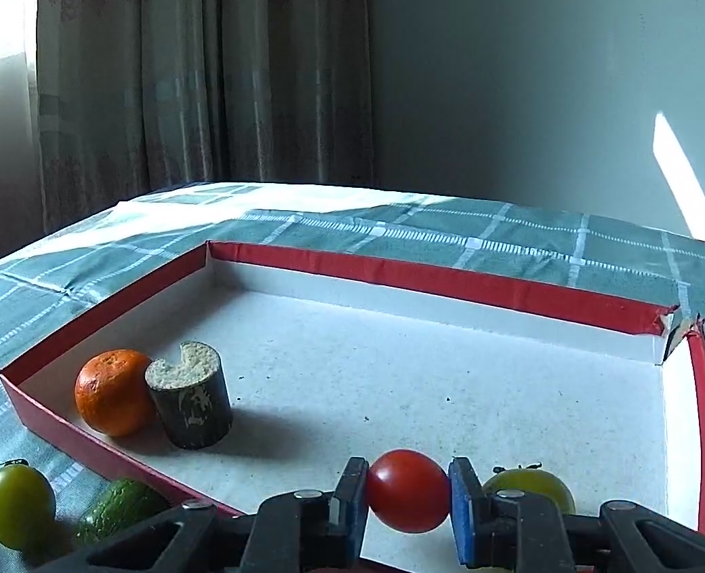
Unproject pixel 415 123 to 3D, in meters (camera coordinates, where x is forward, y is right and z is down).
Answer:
(1.232, 0.150, -0.413)

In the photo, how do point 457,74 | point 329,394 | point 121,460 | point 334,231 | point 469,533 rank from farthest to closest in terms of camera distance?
point 457,74, point 334,231, point 329,394, point 121,460, point 469,533

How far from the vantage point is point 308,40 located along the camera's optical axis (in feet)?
3.702

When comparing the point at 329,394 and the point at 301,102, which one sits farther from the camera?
the point at 301,102

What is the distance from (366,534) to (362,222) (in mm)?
347

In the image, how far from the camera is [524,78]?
3.298ft

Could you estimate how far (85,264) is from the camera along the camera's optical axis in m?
0.438

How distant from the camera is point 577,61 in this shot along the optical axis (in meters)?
0.912

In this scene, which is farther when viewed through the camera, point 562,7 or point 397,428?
point 562,7

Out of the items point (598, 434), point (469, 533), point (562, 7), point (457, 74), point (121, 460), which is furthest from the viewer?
point (457, 74)

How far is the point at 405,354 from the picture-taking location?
27.0 centimetres

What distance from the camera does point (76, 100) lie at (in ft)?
2.674

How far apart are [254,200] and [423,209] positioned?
208 millimetres

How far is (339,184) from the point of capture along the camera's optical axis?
135.4 cm

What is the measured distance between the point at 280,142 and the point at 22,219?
60.2 centimetres

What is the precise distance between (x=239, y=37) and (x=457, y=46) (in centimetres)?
49.3

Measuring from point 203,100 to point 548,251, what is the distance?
2.616 feet

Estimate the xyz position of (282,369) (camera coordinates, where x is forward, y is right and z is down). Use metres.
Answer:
(0.262, -0.037, 0.043)

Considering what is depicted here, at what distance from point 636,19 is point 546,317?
88.3 cm

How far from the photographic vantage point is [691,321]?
0.742 feet

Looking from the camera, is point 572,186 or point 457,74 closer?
point 572,186

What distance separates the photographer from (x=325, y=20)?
45.04 inches

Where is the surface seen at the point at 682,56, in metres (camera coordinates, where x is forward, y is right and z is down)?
(0.751, 0.609, -0.468)
